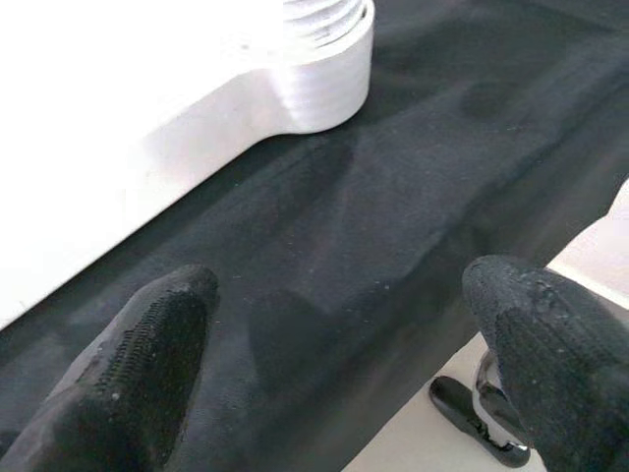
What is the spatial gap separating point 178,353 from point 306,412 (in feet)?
0.311

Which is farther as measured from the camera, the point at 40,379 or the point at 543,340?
the point at 40,379

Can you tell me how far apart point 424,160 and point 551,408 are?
0.151m

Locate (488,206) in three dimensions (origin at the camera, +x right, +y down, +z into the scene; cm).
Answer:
(8.1, -1.4, 19.1)

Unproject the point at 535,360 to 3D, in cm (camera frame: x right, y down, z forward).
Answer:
(4.0, 2.3, 7.3)

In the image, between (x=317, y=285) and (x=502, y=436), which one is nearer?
(x=317, y=285)

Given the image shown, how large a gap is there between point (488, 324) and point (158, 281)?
7.3 cm

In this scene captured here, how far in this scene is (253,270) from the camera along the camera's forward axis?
17.9 centimetres

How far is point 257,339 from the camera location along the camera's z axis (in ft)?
0.537

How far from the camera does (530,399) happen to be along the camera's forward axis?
0.247ft

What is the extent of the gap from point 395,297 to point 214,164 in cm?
10.8

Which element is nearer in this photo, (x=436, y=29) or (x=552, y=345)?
(x=552, y=345)

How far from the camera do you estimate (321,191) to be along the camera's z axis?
19.8 cm

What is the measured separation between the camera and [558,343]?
0.220 ft

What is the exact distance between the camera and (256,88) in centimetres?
18.4

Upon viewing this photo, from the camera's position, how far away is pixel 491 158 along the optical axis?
0.202 metres

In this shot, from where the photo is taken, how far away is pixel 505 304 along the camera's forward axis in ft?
0.268

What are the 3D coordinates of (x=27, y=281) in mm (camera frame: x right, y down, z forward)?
(-123, 19, 167)

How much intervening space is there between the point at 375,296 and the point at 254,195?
0.078 metres

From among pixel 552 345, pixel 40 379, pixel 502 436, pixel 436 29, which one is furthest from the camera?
pixel 502 436

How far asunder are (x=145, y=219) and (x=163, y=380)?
136 millimetres

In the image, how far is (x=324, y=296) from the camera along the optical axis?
0.172m

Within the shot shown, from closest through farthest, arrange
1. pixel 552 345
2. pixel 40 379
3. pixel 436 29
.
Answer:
pixel 552 345 < pixel 40 379 < pixel 436 29
